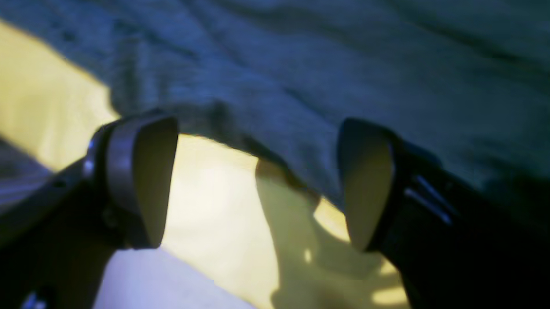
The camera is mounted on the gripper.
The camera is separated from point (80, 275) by 68 mm.
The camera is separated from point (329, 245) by 159 mm.
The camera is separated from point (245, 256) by 177 mm.
